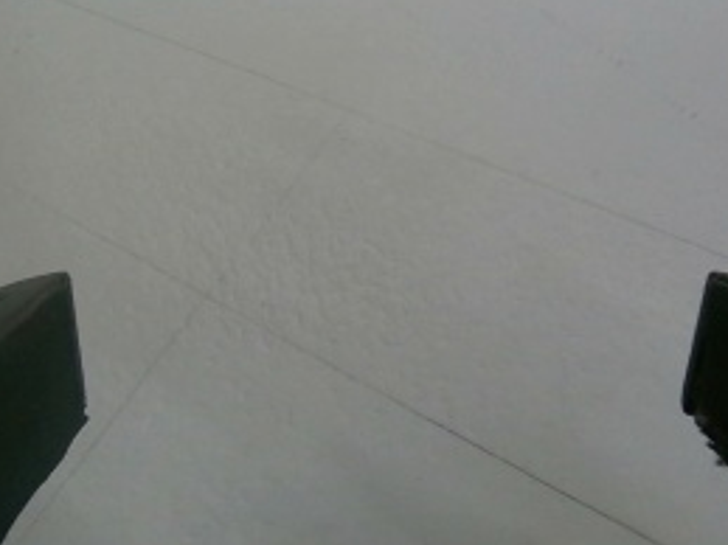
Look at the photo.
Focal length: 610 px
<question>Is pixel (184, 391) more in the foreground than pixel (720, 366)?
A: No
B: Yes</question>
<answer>A: No</answer>
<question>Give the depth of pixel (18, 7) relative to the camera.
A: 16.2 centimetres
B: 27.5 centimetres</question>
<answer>B: 27.5 centimetres</answer>
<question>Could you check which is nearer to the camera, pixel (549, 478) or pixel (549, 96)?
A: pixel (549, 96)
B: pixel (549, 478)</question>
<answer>B: pixel (549, 478)</answer>
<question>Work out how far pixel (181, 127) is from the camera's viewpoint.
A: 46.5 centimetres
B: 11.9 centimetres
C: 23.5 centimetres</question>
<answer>C: 23.5 centimetres</answer>
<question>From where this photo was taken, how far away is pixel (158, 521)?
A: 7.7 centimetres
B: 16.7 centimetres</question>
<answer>B: 16.7 centimetres</answer>
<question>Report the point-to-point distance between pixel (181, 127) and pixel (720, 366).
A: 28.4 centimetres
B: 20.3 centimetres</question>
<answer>B: 20.3 centimetres</answer>
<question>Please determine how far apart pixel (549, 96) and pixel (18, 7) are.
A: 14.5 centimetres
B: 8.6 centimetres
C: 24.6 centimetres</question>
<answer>C: 24.6 centimetres</answer>
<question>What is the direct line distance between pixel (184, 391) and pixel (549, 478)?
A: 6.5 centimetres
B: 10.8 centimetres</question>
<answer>B: 10.8 centimetres</answer>
